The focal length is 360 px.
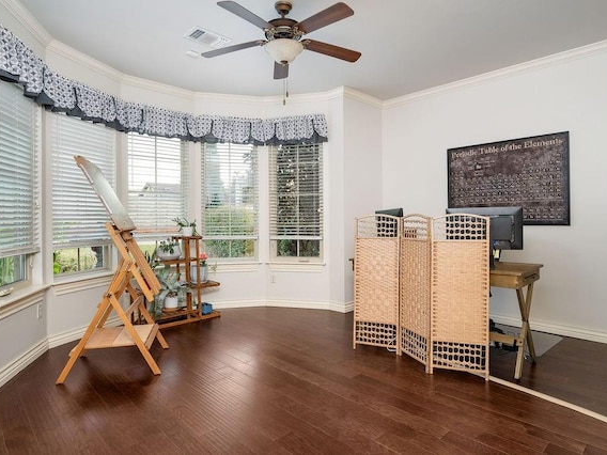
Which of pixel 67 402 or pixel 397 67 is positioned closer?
pixel 67 402

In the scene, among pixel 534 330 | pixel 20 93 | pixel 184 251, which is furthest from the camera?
pixel 184 251

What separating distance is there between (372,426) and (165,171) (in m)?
3.92

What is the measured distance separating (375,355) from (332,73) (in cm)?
318

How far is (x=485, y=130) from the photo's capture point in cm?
431

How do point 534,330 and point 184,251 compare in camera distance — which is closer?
point 534,330

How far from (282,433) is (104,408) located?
123 centimetres

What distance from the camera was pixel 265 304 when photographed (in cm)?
519

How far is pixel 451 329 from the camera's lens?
2.86 metres

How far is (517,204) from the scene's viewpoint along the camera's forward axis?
13.3 feet

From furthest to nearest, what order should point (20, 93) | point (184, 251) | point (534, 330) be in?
point (184, 251)
point (534, 330)
point (20, 93)

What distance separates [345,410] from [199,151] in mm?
3907

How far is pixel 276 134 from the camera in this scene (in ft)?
16.6

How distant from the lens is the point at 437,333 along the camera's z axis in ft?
9.51

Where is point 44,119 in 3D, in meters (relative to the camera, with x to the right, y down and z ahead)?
(-2.46, -1.03, 3.49)

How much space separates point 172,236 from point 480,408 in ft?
12.2

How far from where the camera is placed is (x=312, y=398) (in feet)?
8.21

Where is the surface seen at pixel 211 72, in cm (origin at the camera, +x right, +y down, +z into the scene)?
(-108, -182, 426)

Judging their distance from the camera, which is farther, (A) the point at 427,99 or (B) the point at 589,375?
(A) the point at 427,99

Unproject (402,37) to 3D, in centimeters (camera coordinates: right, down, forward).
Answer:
(95, -182, 345)

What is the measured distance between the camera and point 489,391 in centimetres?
257

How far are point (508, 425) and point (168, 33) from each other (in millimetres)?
4073

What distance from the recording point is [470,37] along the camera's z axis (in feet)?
11.2
